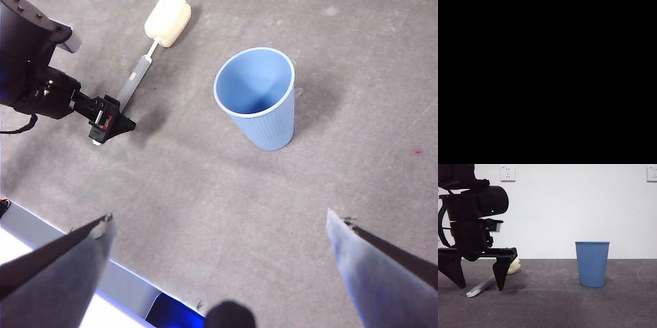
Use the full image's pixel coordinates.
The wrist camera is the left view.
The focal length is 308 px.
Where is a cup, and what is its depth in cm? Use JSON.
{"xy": [256, 95], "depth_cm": 36.9}
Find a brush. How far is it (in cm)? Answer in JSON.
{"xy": [137, 72], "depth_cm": 50.3}
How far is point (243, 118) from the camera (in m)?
0.297
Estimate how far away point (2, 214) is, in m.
0.490
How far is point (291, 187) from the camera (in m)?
0.363
